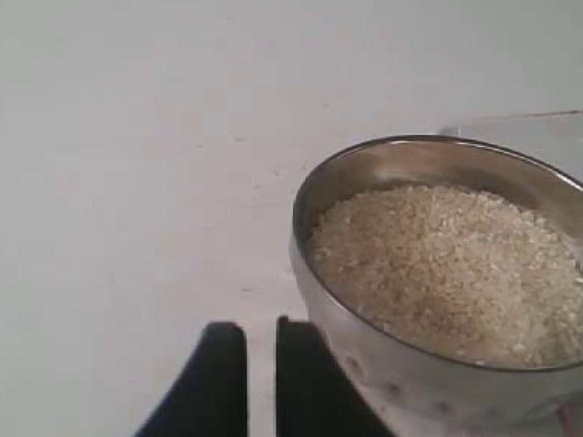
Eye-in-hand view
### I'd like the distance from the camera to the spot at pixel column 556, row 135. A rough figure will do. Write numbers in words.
Fifty-two centimetres

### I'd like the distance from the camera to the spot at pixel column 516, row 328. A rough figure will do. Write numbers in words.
Thirty-seven centimetres

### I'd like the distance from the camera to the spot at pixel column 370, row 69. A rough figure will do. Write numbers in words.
Fifty-seven centimetres

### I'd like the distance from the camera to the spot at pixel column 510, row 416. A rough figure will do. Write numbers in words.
Thirty-three centimetres

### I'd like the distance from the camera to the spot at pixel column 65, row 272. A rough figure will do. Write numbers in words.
Forty centimetres

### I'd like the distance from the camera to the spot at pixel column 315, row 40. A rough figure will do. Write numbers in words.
Sixty centimetres

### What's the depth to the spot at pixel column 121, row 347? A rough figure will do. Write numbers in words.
Thirty-seven centimetres

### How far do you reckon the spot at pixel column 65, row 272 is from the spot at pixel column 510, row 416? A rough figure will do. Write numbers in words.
Twenty-three centimetres

